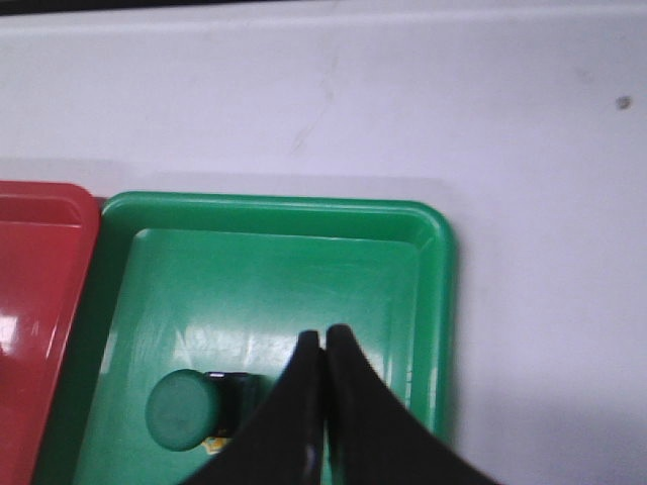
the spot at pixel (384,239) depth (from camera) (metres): 0.336
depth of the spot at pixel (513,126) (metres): 0.345
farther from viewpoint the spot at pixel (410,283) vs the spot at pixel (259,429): spot at pixel (410,283)
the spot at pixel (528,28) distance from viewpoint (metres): 0.365
